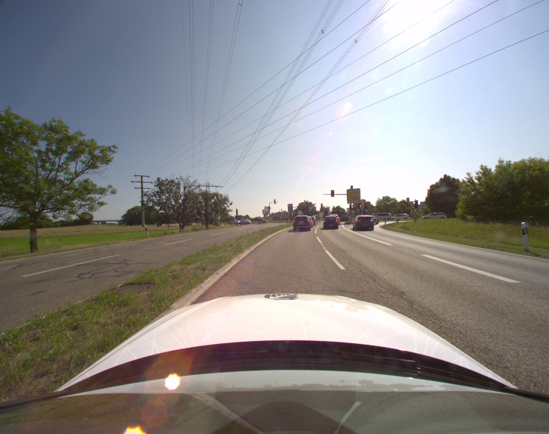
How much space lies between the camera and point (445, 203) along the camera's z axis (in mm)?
47488

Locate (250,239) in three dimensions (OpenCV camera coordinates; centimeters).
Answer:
(-160, 136, 1196)

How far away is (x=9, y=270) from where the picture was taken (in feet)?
20.3

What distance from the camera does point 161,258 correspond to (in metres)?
7.46

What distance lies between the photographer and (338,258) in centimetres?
724

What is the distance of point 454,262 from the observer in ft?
20.7

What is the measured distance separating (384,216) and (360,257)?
42.9 metres

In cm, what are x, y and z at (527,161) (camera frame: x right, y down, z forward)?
(2672, -577, 2203)

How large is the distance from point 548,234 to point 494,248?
6.14 metres

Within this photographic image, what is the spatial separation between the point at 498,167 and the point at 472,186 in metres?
3.11

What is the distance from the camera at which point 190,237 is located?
1534cm

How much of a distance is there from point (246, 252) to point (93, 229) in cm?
6691

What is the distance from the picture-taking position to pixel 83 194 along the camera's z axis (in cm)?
1331

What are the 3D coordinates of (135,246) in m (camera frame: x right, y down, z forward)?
(-7.71, 1.64, 11.11)

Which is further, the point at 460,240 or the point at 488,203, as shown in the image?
the point at 488,203

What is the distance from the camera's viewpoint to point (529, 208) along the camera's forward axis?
67.7 feet

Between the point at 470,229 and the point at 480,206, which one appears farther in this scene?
the point at 480,206

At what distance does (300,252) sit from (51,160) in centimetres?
1479

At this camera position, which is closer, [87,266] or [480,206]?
[87,266]

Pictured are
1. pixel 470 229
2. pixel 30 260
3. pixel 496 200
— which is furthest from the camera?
pixel 496 200

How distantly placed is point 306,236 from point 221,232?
974 cm

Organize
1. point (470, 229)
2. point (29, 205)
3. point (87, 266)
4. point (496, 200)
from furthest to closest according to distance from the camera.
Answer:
1. point (496, 200)
2. point (470, 229)
3. point (29, 205)
4. point (87, 266)

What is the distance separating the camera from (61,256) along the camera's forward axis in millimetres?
8505
